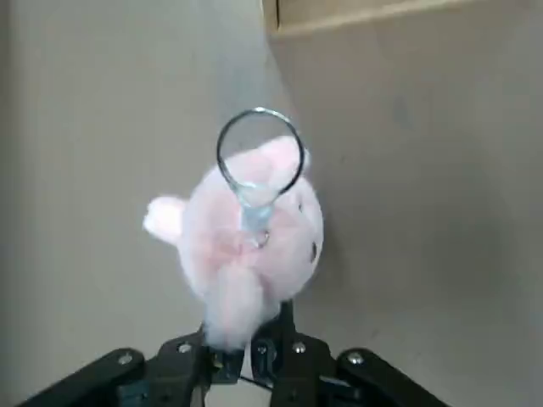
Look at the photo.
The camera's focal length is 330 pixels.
1. Find the depth of point [8, 302].
37.8 cm
2. what depth is point [483, 331] at
35.4 cm
3. I need the actual distance from point [356, 315] to point [206, 97], not the on-screen one.
30.7 cm
4. Let me check the distance from point [67, 331] to point [8, 302].
8.0 cm
